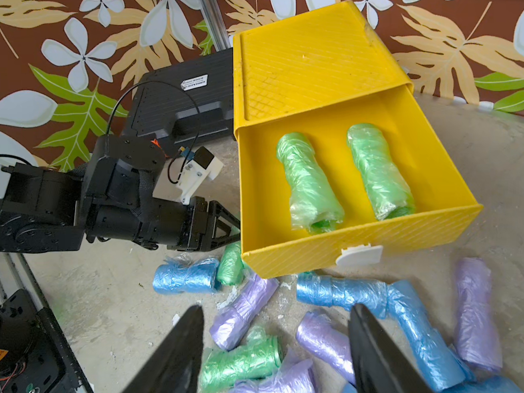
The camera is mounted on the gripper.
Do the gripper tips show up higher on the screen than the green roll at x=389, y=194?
No.
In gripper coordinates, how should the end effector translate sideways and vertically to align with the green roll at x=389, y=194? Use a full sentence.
To line the gripper up with the green roll at x=389, y=194 in its own frame, it should move 0.103 metres to the right and 0.043 metres down.
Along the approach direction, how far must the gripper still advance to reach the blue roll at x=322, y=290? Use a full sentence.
The approach depth from the fingertips to the blue roll at x=322, y=290 is about 0.185 metres.
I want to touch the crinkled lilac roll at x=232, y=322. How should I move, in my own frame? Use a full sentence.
The three-part move needed to put the fingertips on the crinkled lilac roll at x=232, y=322 is 0.058 metres to the left, 0.244 metres down and 0.169 metres forward.
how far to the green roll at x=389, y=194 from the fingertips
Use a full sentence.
The distance from the fingertips to the green roll at x=389, y=194 is 0.184 metres.
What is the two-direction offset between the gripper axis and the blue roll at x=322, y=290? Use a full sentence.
To center the blue roll at x=322, y=290 on the tool axis, the gripper moves 0.061 metres to the right and 0.206 metres down.
